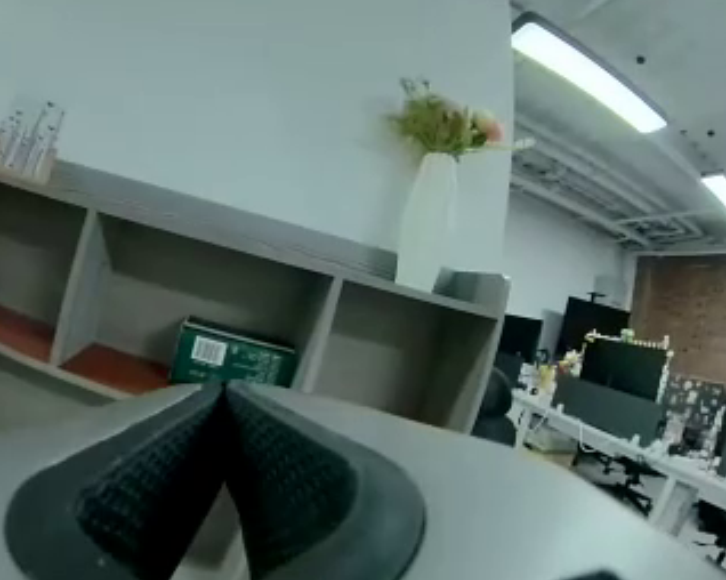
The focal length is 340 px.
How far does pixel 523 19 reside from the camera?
1.283 m

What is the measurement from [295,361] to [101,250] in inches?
12.28

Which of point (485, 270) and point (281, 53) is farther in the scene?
point (485, 270)

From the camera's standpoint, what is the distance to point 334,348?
0.589 meters

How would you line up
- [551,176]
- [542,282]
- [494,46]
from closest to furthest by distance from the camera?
[494,46]
[551,176]
[542,282]

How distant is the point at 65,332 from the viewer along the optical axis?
1.043ft

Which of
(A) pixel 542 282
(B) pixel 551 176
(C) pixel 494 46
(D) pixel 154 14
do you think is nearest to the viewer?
(D) pixel 154 14

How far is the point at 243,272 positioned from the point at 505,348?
3.289 metres

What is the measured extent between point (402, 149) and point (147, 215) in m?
0.450

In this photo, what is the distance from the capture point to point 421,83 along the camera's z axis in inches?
21.07

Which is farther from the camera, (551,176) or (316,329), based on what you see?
(551,176)

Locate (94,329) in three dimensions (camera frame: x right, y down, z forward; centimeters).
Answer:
(-39.8, 8.1, 42.6)

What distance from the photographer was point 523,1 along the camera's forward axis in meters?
1.571

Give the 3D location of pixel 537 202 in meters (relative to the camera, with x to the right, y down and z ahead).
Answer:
(2.143, -0.960, 4.195)

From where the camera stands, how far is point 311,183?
21.38 inches

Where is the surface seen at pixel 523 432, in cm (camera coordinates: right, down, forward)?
(134.5, 116.2, 291.4)

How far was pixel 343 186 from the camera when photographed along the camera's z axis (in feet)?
1.854

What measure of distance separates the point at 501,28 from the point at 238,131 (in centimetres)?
66.7

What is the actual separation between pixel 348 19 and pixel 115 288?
2.118ft

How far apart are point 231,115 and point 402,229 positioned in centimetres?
33.3

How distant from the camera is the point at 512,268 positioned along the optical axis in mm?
4113

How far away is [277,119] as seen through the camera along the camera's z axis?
509 mm
